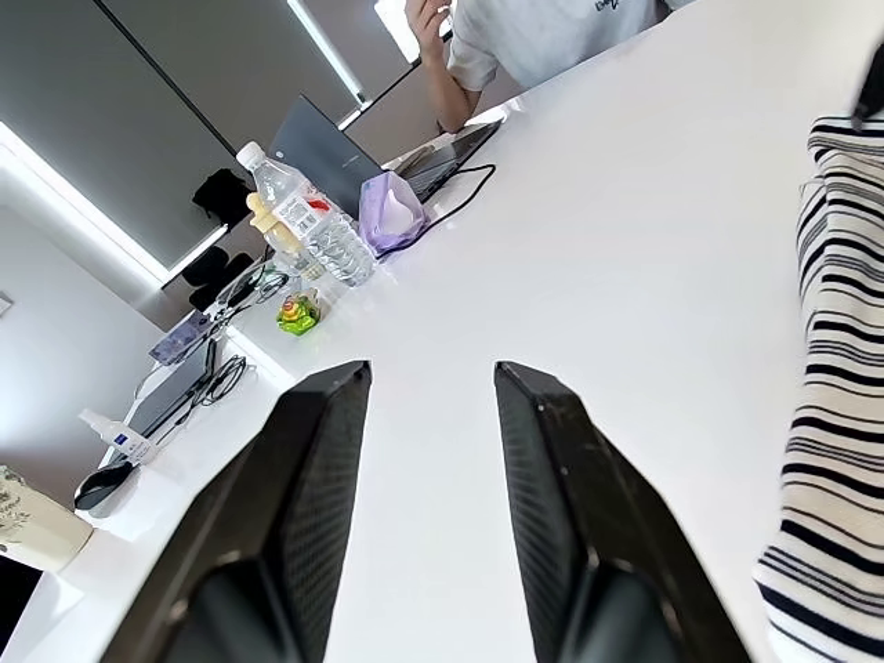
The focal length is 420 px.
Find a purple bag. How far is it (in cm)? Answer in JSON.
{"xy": [391, 210], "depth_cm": 59.9}
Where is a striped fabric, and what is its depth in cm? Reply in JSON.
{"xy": [821, 569], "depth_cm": 11.7}
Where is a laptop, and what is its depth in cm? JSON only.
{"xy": [339, 155], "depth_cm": 72.1}
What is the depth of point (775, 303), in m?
0.19
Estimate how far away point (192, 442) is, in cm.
58.9
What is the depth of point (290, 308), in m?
0.63
